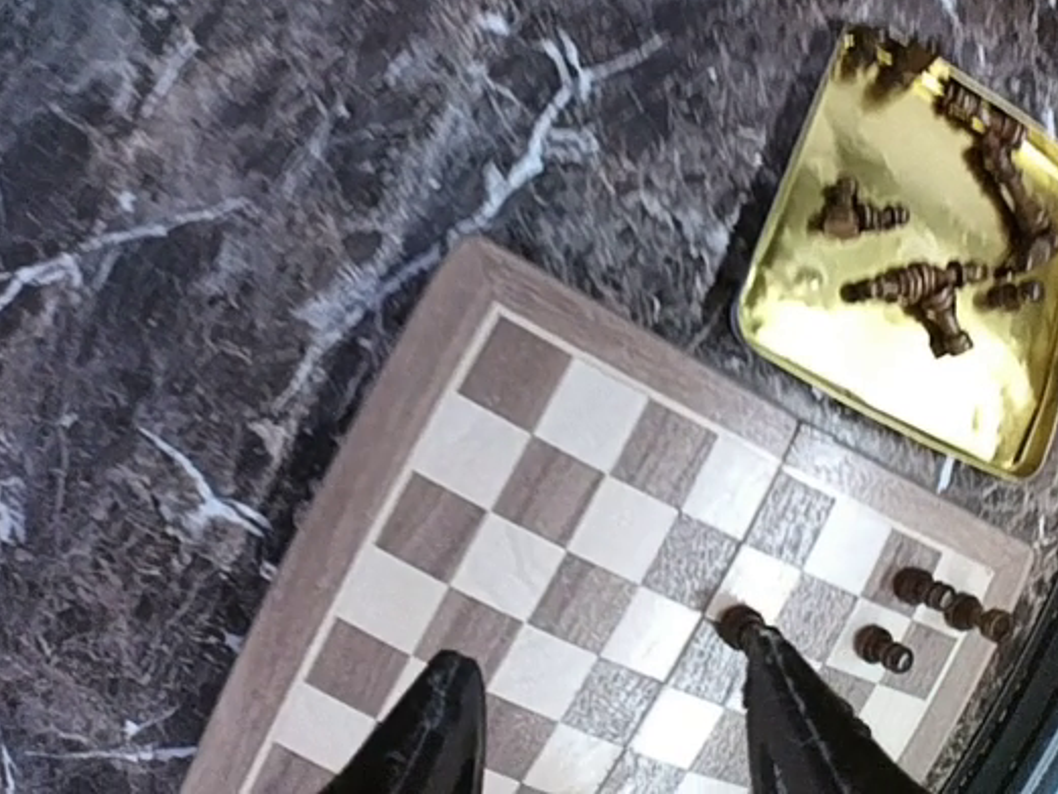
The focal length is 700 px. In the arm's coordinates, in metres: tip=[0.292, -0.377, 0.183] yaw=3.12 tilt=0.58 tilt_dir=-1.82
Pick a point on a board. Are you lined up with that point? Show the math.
Board: at (551, 494)
Going straight down, the gripper lands at: (553, 525)
Offset right in the image: about 0.000 m
Offset up in the image: about 0.011 m
Image right, in the arm's axes = (cos(yaw), sin(yaw)) = (cos(3.12), sin(3.12)) = (-1.000, 0.022)
Image up, in the arm's axes = (-sin(yaw), cos(yaw)) = (-0.022, -1.000)
Move = offset right * image right + offset up * image up = 0.000 * (-1.000, 0.022) + 0.011 * (-0.022, -1.000) = (0.000, -0.011) m
Target = tip + move = (0.292, -0.377) + (0.000, -0.011) = (0.292, -0.388) m
Length of the move = sqrt(0.000^2 + (-0.011)^2) = 0.011 m
Lined up (within 0.02 m)? 0.011 < 0.02, so yes
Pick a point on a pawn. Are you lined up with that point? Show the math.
Pawn: at (876, 646)
Going straight down, the gripper lands at: (553, 525)
Offset right in the image: about 0.123 m
Offset up in the image: about -0.057 m
Image right, in the arm's axes = (cos(yaw), sin(yaw)) = (cos(3.12), sin(3.12)) = (-1.000, 0.022)
Image up, in the arm's axes = (-sin(yaw), cos(yaw)) = (-0.022, -1.000)
Move = offset right * image right + offset up * image up = 0.123 * (-1.000, 0.022) + (-0.057) * (-0.022, -1.000) = (-0.122, 0.060) m
Target = tip + move = (0.292, -0.377) + (-0.122, 0.060) = (0.170, -0.317) m
Length of the move = sqrt((-0.122)^2 + 0.060^2) = 0.136 m
Lined up (within 0.02 m)? 0.136 >= 0.02, so no
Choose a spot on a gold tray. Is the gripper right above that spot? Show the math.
Gold tray: at (985, 407)
Going straight down, the gripper lands at: (553, 525)
Offset right in the image: about 0.202 m
Offset up in the image: about 0.034 m
Image right, in the arm's axes = (cos(yaw), sin(yaw)) = (cos(3.12), sin(3.12)) = (-1.000, 0.022)
Image up, in the arm's axes = (-sin(yaw), cos(yaw)) = (-0.022, -1.000)
Move = offset right * image right + offset up * image up = 0.202 * (-1.000, 0.022) + 0.034 * (-0.022, -1.000) = (-0.203, -0.030) m
Target = tip + move = (0.292, -0.377) + (-0.203, -0.030) = (0.089, -0.407) m
Length of the move = sqrt((-0.203)^2 + (-0.030)^2) = 0.205 m
Lined up (within 0.02 m)? 0.205 >= 0.02, so no
